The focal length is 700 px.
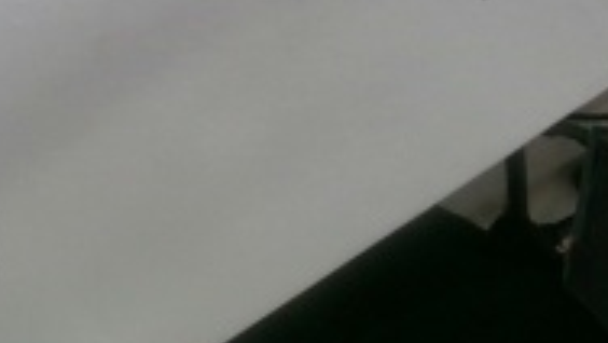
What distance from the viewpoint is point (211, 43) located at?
0.236 metres

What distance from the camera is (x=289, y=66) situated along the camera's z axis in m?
0.243

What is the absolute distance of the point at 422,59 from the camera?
0.824ft

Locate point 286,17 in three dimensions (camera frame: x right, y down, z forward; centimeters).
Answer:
(-0.7, -5.3, 23.9)

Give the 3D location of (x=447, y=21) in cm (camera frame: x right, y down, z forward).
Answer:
(4.9, -5.3, 25.0)

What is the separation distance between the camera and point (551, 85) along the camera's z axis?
26.2cm

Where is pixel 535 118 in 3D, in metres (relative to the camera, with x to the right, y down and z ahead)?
(0.081, -0.020, 0.264)

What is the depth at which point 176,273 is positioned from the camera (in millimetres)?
254

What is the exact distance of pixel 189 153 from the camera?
0.244 m

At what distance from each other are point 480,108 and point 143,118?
119mm

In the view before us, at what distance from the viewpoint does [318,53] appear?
244mm

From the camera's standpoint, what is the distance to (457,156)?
0.262 metres

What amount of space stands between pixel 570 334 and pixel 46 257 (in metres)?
0.274

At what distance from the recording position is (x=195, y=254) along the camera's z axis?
0.830 feet

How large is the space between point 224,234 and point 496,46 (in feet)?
0.382

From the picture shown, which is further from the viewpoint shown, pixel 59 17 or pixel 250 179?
pixel 250 179

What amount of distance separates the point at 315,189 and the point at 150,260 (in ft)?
0.211

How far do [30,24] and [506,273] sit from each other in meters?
0.287

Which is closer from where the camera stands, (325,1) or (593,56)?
(325,1)

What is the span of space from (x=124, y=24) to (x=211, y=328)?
0.377 feet

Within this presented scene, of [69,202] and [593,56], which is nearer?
[69,202]
